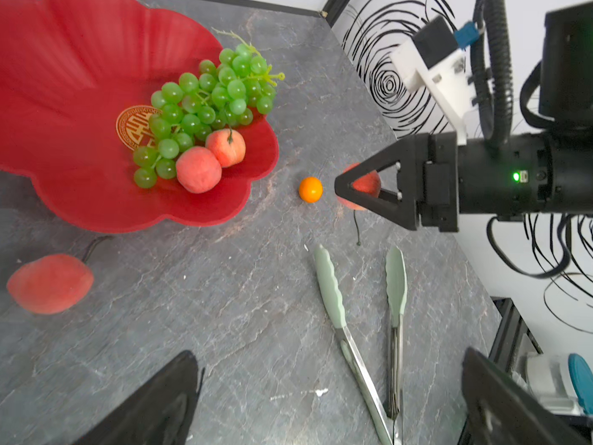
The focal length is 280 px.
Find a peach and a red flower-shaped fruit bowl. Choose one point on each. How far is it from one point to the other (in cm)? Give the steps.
Peach: pixel (197, 163), depth ≈ 27.7 cm
Red flower-shaped fruit bowl: pixel (73, 56), depth ≈ 27.7 cm
Gap across the image ≈ 15.7 cm
Depth gap = 27.7 - 27.7 = 0.0 cm
Straight-line distance = sqrt(gap across the image^2 + depth gap^2) = sqrt(15.7^2 + 0.0^2) = 15.7 cm
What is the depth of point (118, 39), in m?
0.306
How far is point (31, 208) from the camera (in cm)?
22.9
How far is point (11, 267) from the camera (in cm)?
21.1
